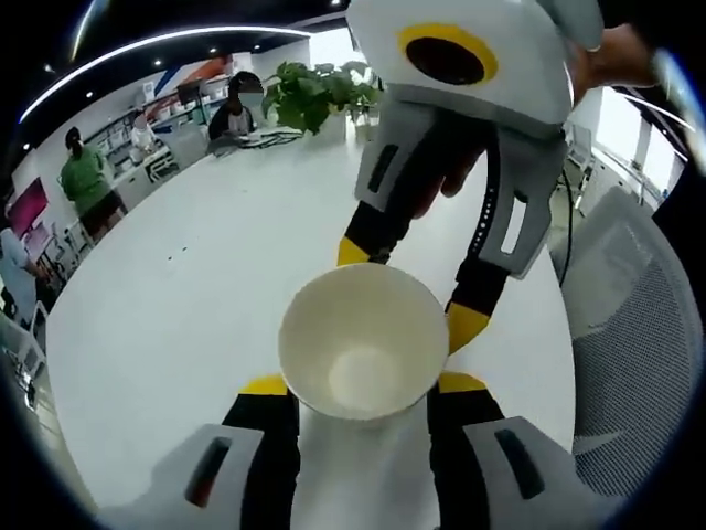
1. Find the real distance, not the image one, between the potted plant near (314, 94) and the surface at (175, 284).
Options: 2259mm | 569mm | 901mm | 1427mm
569mm
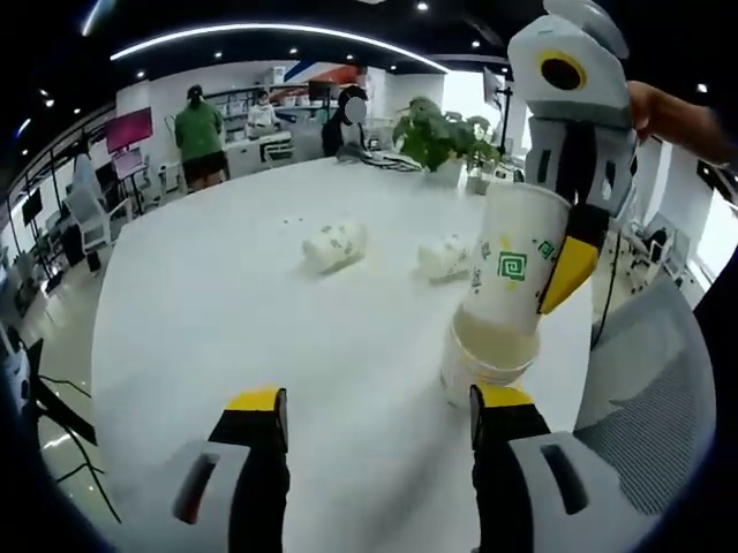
2. Find the real distance, not the image one, between the upright cup near (479, 366) and the potted plant near (438, 133).
Options: 475mm | 733mm | 308mm | 200mm
733mm
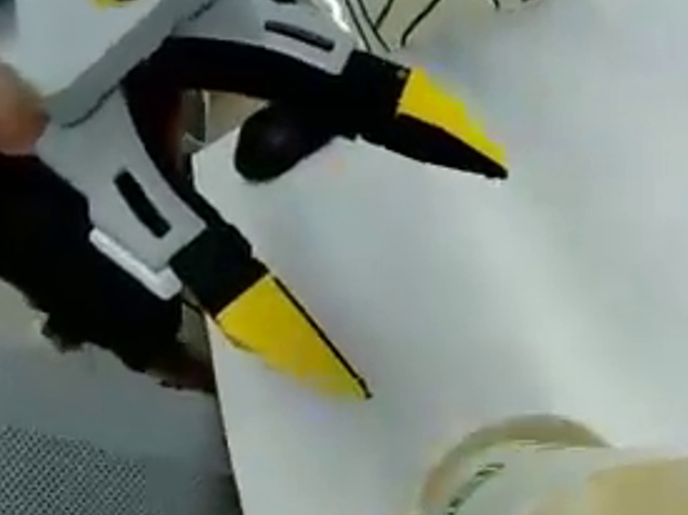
3. Find the real distance, not the image one, between the surface at (128, 43) and the surface at (256, 176).
Options: 283mm | 1066mm | 440mm | 685mm
283mm
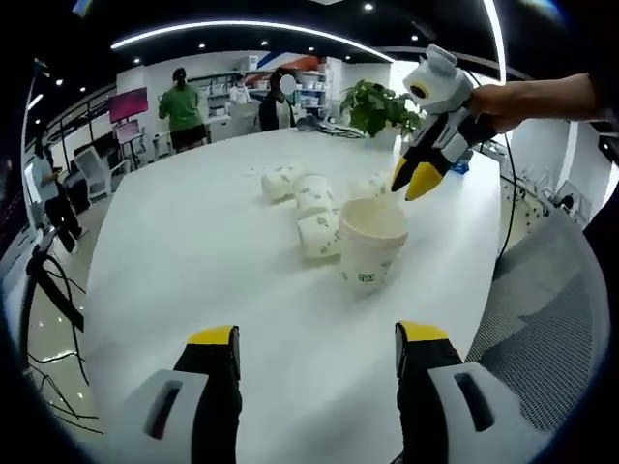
4. Find the real distance, not the image one, between the white table near (174, 251) and the surface at (312, 101).
Options: 22697mm | 10680mm | 5025mm | 48239mm
5025mm
